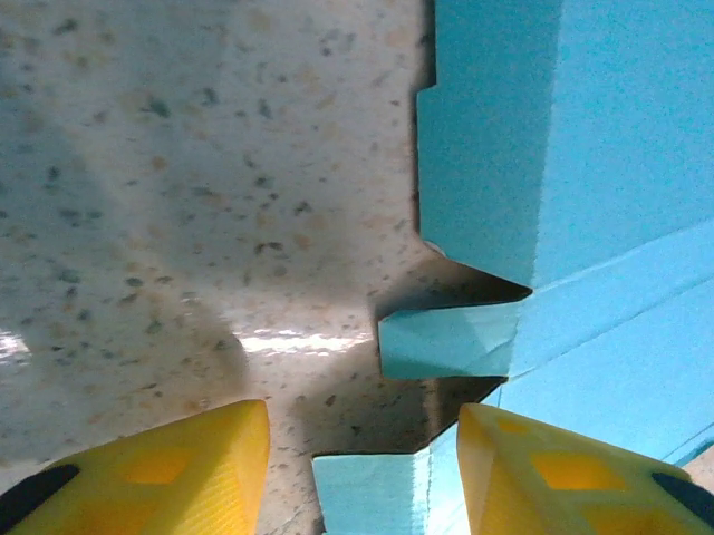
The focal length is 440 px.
Along the camera's viewing axis, point <380, 329> is 0.11 m out.
The distance from point <380, 329> to point <275, 137> is 0.05 m.
In this photo, of point <185, 33> and point <151, 372>, the one closer to the camera is point <185, 33>.
Along the camera's viewing axis, point <97, 253> is 0.07 m out.
From where the picture was taken, point <111, 383> is about 0.08 m away.
